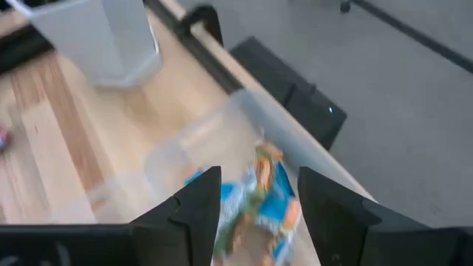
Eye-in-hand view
- from the fingertips, is the blue granola bar at pixel (x=274, y=209) under 30 centimetres away
- Yes
